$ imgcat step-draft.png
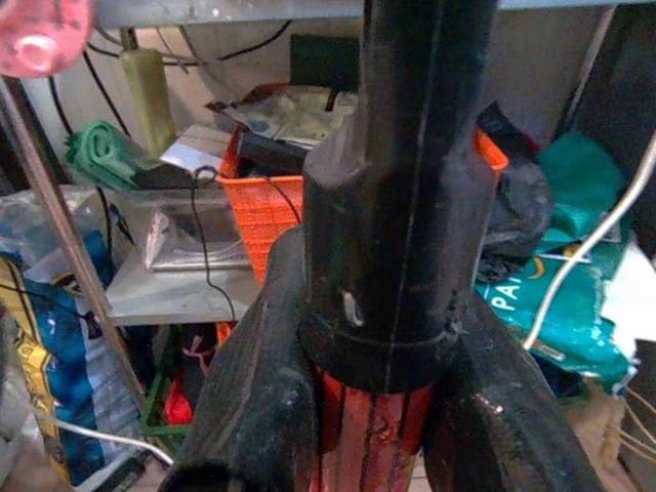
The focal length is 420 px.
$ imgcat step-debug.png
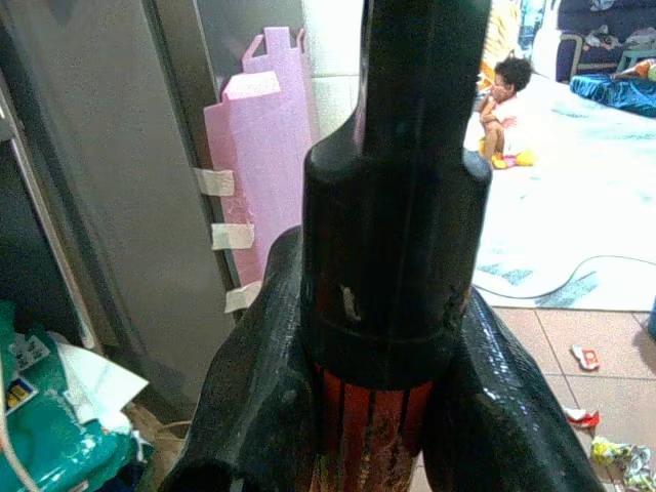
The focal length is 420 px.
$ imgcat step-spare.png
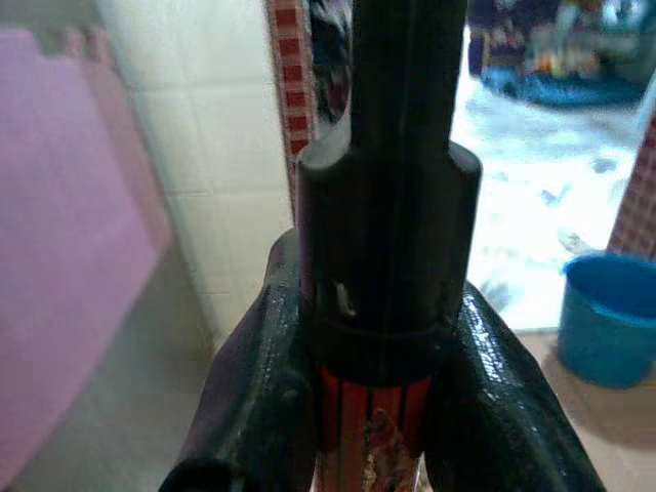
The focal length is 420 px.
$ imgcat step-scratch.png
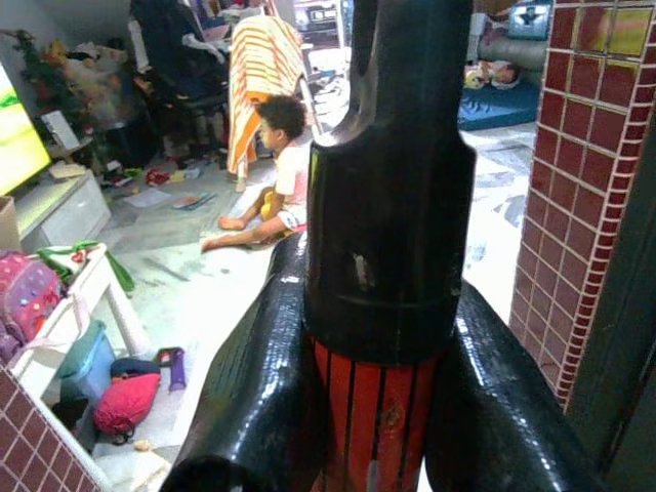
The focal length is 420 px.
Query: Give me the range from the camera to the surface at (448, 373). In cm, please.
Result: The depth is 6.0 centimeters.
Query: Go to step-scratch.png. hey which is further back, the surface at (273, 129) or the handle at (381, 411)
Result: The surface at (273, 129) is the farther one.
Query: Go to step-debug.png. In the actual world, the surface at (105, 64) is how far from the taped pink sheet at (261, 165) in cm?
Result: My estimate is 22.7 centimeters.
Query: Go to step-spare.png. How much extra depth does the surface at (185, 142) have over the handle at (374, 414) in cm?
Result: My estimate is 84.0 centimeters.
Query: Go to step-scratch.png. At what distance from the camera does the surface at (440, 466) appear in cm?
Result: Roughly 5.9 centimeters from the viewpoint.
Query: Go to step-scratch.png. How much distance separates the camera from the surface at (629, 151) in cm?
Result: 44.8 centimeters from the camera.
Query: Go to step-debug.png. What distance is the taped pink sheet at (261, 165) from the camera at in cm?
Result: I'd estimate 61.2 centimeters.
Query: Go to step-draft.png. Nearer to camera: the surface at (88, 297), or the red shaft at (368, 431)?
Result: The red shaft at (368, 431) is in front.
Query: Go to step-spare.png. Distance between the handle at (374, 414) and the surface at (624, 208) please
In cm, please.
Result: My estimate is 138.4 centimeters.
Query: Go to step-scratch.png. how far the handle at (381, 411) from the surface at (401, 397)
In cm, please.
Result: About 0.4 centimeters, straight-line.
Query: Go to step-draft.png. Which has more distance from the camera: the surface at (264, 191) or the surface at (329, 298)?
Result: The surface at (264, 191) is deeper.
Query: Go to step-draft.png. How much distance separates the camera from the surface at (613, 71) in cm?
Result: Maybe 71.3 centimeters.
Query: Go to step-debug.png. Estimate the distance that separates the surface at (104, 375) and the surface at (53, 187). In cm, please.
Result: Just about 28.0 centimeters.
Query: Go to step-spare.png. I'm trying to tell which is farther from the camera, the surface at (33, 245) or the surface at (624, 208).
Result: The surface at (624, 208) is further.
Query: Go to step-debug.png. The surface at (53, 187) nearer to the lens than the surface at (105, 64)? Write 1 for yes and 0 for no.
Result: 0
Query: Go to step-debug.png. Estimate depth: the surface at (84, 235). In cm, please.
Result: That's 63.2 centimeters.
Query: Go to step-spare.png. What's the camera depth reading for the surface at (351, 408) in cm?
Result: 6.2 centimeters from the camera.
